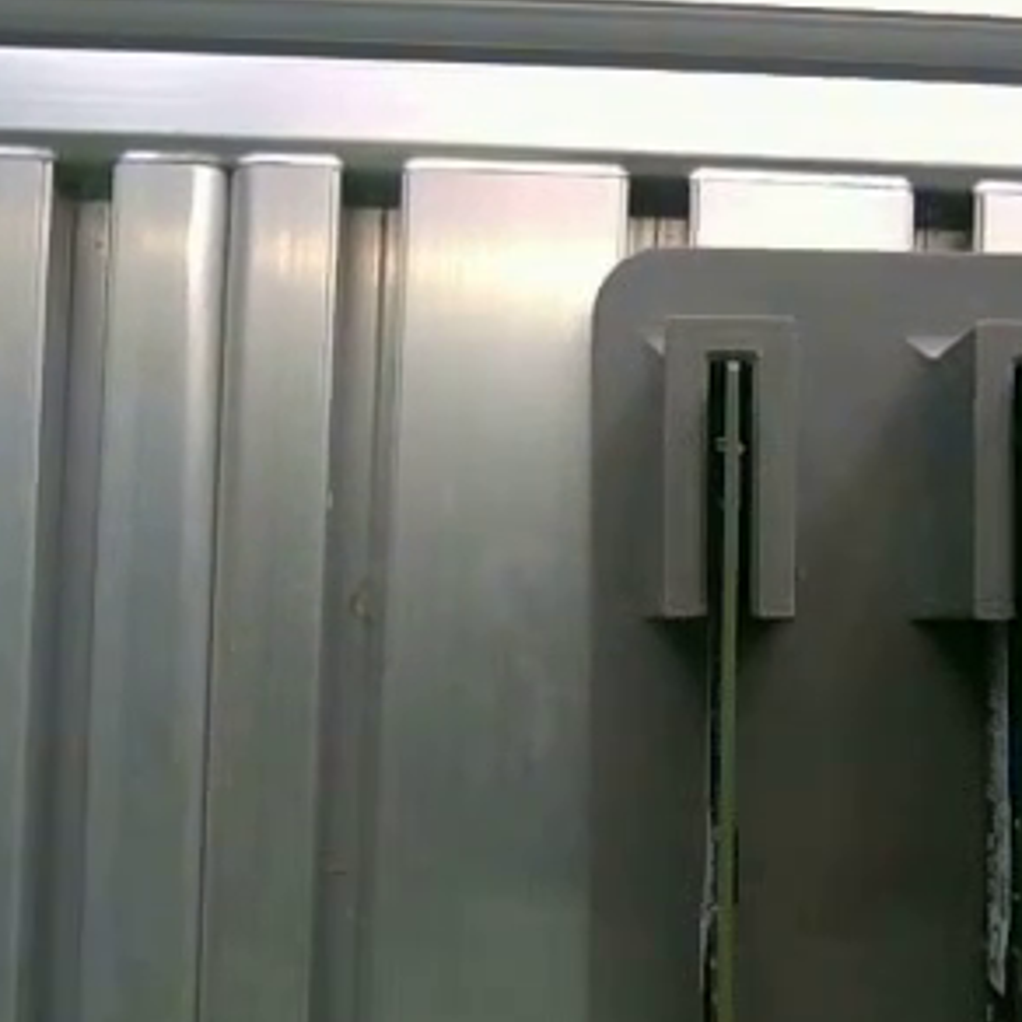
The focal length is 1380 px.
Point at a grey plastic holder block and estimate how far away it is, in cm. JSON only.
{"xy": [978, 372], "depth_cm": 16.3}
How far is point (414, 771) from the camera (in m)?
0.19
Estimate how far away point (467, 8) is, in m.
0.19
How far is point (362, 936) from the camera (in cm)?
18.6
